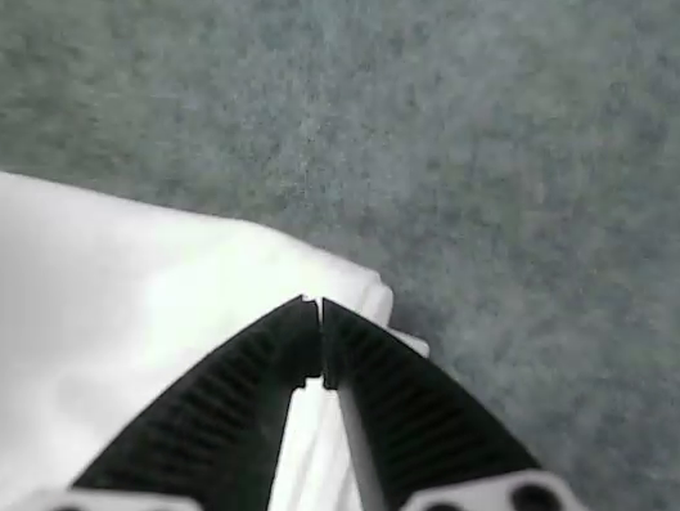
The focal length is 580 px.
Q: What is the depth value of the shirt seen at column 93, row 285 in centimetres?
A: 17.9 centimeters
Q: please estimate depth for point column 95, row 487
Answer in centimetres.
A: 8.1 centimeters
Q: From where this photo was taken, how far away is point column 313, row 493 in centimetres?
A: 19.4 centimeters
